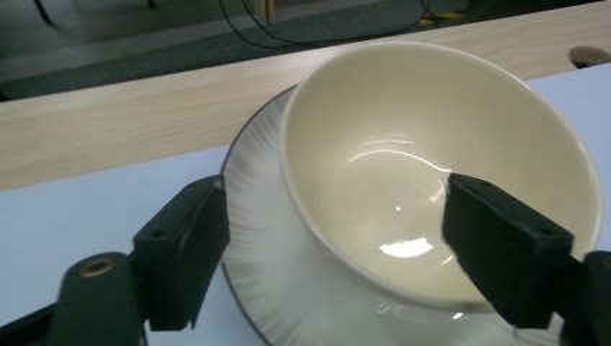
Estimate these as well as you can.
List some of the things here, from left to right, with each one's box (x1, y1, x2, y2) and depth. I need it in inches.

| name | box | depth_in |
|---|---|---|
| white paper sheet | [0, 63, 611, 346] | 6.8 |
| black cable | [219, 0, 432, 49] | 49.6 |
| white plate | [223, 91, 517, 346] | 6.0 |
| cream bowl | [280, 42, 602, 311] | 6.9 |

